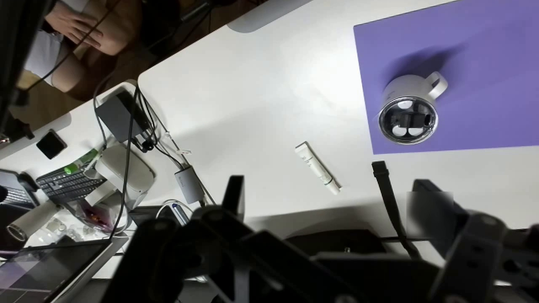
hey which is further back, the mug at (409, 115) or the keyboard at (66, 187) keyboard
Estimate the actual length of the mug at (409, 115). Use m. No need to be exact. 0.11
